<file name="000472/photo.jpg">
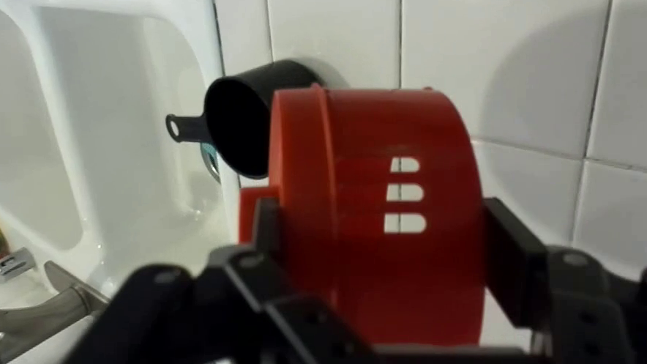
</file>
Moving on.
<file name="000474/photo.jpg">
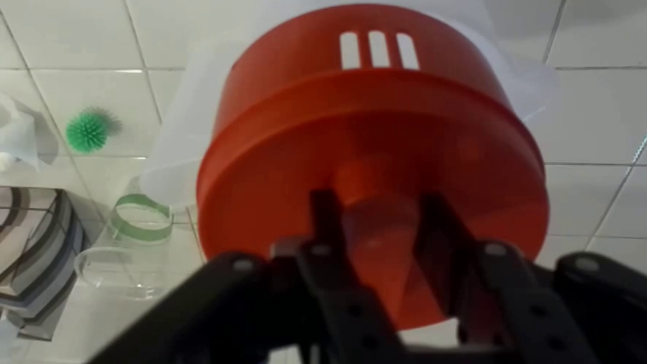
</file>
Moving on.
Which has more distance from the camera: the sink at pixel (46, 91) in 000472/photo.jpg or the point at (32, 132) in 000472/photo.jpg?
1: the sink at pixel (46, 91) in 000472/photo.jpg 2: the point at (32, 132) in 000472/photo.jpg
2
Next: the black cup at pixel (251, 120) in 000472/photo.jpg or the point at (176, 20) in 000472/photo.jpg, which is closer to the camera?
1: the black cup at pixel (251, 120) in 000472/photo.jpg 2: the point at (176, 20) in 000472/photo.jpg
1
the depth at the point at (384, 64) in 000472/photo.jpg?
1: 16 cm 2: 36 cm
2
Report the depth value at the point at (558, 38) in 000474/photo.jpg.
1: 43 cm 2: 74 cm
1
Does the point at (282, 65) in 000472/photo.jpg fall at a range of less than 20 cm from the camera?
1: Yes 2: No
2
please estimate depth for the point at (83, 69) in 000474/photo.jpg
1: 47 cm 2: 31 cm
1
